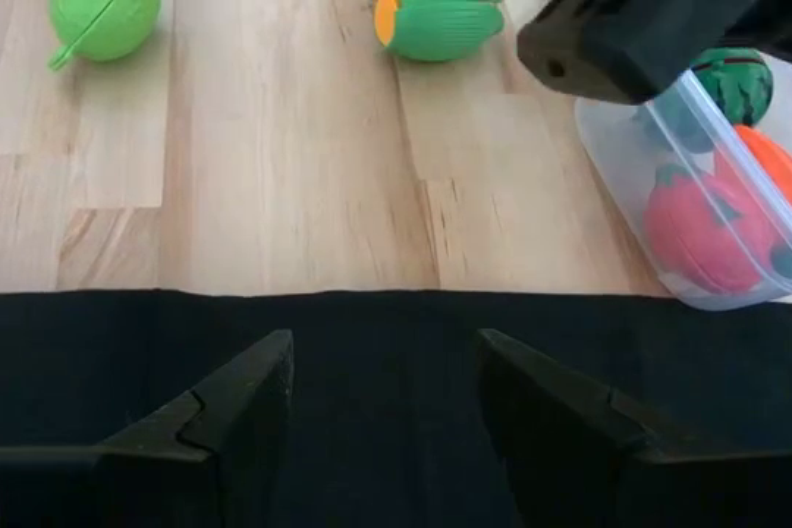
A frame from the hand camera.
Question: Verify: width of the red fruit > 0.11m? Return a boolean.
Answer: false

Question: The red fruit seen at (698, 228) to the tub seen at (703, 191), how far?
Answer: 0.019m

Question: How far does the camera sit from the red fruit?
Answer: 0.230m

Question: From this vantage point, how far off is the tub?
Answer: 0.221m

